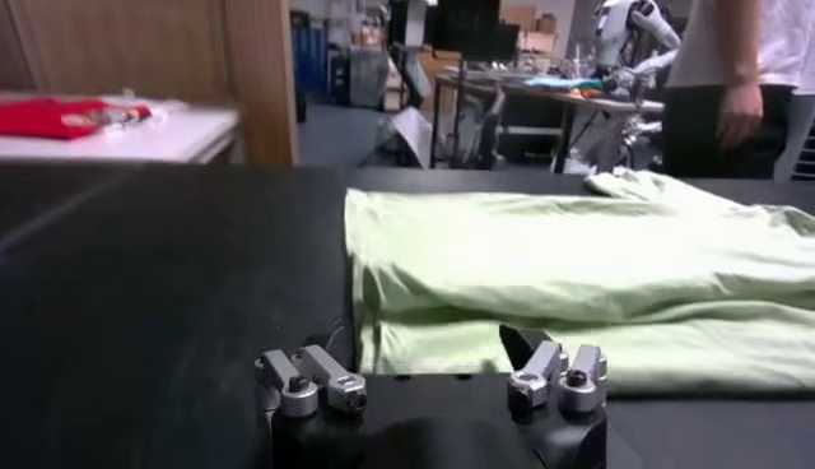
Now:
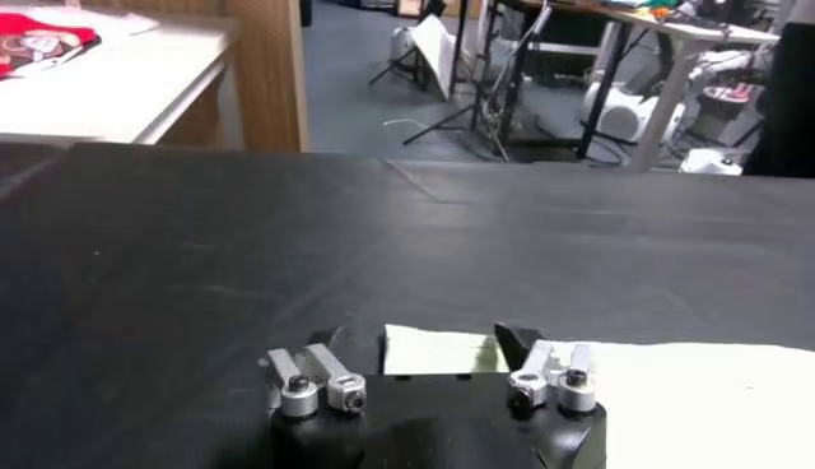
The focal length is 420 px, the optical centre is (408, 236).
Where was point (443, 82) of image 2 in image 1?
[423, 161]
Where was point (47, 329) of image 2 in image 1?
[155, 225]
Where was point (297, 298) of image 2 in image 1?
[290, 217]
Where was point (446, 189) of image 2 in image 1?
[387, 179]
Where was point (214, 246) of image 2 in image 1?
[242, 199]
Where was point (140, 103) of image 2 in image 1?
[183, 146]
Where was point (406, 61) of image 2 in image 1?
[390, 146]
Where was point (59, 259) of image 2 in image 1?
[153, 203]
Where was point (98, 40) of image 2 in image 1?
[150, 114]
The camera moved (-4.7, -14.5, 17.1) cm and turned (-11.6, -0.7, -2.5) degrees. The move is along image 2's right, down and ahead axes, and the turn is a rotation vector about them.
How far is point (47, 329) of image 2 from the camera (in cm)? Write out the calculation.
Match in image 1: (155, 225)
Lens distortion: small
Corrected for the turn = (155, 225) rotated by (11.6, 0.7, 2.5) degrees = (157, 127)
Disparity in y = 127 - 329 = -202 px
Pixels from centre = 127 - 236 = -109 px
Depth = (focal length * move down - pixels from centre * move ahead) / disparity = (420 * (-14.5) - (-109) * 17.1) / (-202) = (-6090 - (-1863.9)) / (-202) = -4226.1 / (-202) = 20.9 cm
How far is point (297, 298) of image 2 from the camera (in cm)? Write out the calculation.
Match in image 1: (290, 217)
Lens distortion: small
Corrected for the turn = (290, 217) rotated by (11.6, 0.7, 2.5) degrees = (295, 125)
Disparity in y = 125 - 298 = -173 px
Pixels from centre = 125 - 236 = -111 px
Depth = (focal length * move down - pixels from centre * move ahead) / disparity = (420 * (-14.5) - (-111) * 17.1) / (-173) = (-6090 - (-1898.1)) / (-173) = -4191.9 / (-173) = 24.2 cm
